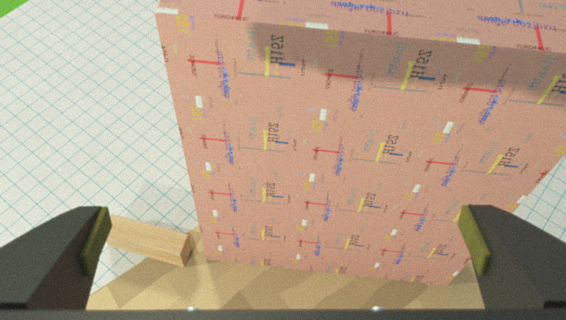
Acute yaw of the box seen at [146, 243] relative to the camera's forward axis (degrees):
79
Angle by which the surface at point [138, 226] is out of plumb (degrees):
90
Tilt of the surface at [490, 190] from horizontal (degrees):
90
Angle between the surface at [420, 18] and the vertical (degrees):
90
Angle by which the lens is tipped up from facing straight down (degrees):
32
